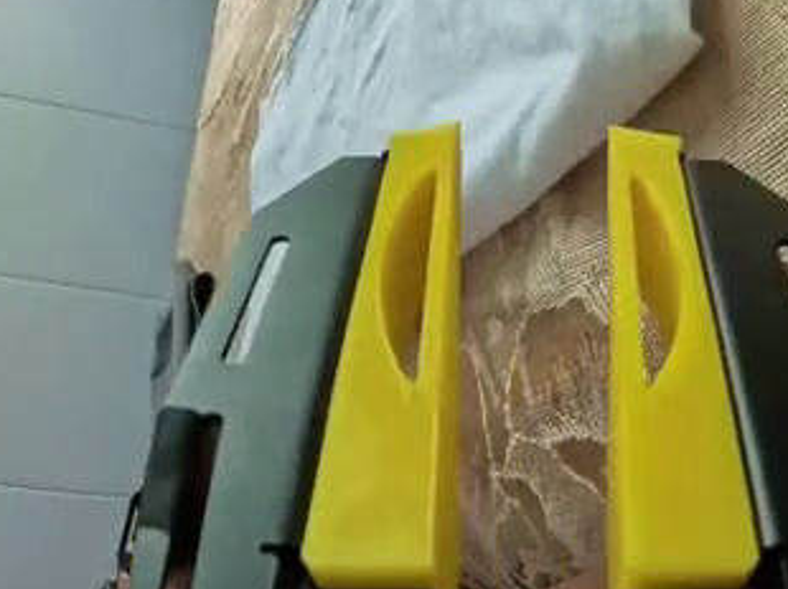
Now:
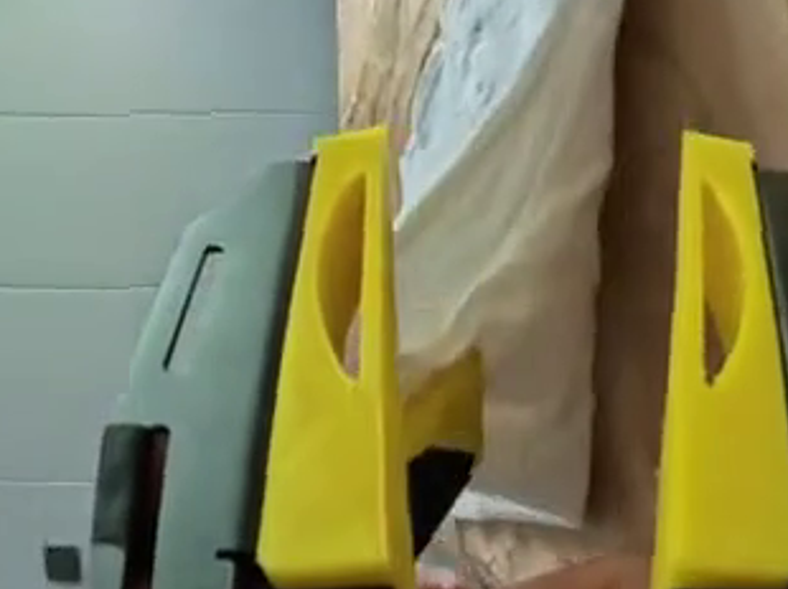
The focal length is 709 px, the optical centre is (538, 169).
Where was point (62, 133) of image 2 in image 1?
out of view
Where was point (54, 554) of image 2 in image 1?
out of view
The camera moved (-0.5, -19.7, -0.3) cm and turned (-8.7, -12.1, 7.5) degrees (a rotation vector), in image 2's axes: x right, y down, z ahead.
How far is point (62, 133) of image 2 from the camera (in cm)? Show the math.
Same point in image 1: out of view, so can't triangulate
Depth by eye ≈ 248.4 cm
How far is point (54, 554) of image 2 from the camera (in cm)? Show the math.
Same point in image 1: out of view, so can't triangulate
Depth by eye ≈ 202.3 cm
